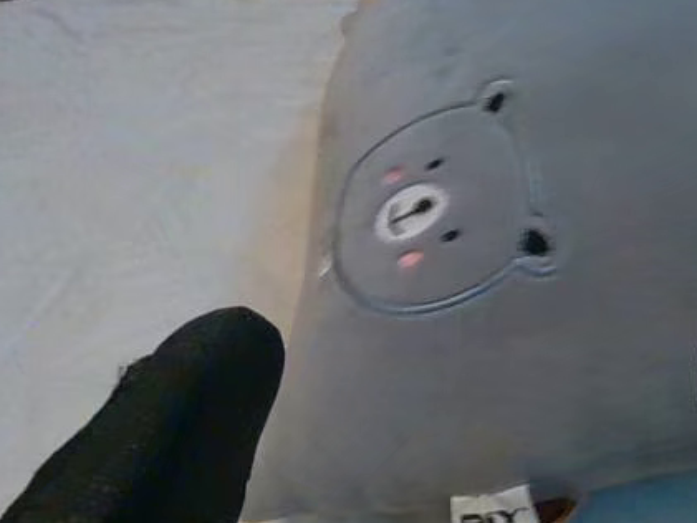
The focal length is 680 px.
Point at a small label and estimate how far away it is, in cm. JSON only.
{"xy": [492, 517], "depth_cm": 19.9}
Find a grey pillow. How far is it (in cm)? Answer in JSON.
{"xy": [601, 158], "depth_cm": 19.5}
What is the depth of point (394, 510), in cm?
21.3
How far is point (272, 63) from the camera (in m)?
0.562
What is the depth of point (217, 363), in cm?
8.2
